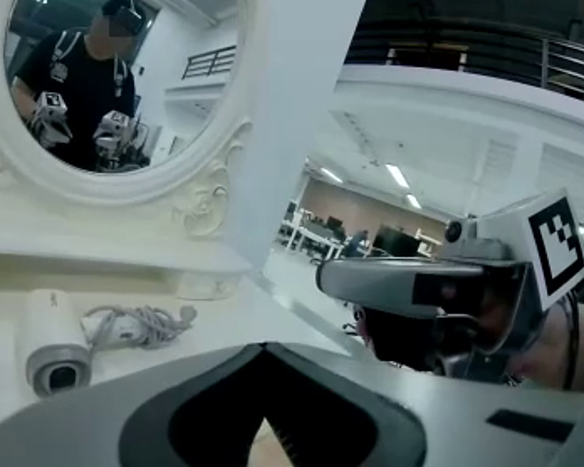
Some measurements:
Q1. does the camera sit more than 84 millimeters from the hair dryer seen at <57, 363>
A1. yes

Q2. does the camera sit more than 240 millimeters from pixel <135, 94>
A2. yes

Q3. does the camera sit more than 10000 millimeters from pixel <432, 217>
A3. no

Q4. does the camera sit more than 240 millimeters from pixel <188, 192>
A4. yes

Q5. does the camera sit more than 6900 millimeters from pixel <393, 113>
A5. no

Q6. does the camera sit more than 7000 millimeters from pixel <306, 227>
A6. no

